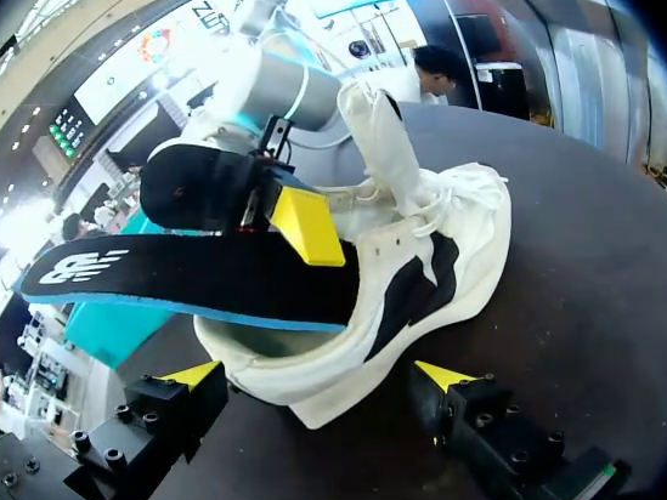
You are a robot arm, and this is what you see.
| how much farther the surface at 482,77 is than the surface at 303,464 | 124 centimeters. |
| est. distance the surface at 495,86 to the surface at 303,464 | 228 centimeters. |
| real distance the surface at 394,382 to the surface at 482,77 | 219 centimeters. |
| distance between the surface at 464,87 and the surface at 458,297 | 200 centimeters. |
